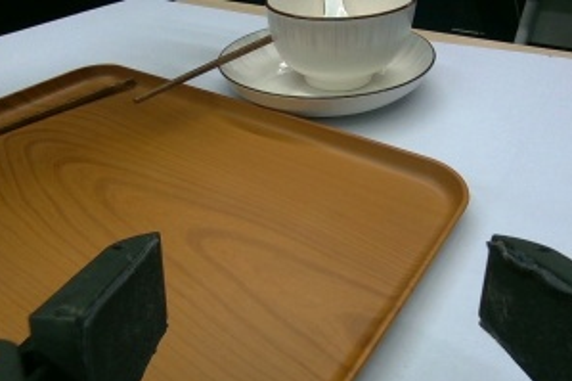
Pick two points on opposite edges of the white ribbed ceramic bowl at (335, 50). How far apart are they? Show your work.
Actual size ≈ 9.4 cm
Edges: (276, 44), (402, 44)
Size in pixels = 402 - 276 = 126 px
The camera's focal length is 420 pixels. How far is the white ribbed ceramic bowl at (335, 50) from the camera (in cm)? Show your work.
Distance = focal length * actual size / size in pixels = 420 * 9.4 / 126 = 31.3 cm
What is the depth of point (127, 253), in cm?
8.4
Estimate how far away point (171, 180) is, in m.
0.268
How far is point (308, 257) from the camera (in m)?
0.211
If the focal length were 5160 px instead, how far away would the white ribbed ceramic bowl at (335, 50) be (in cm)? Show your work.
Distance = focal length * actual size / size in pixels = 5160 * 9.4 / 126 = 385.0 cm
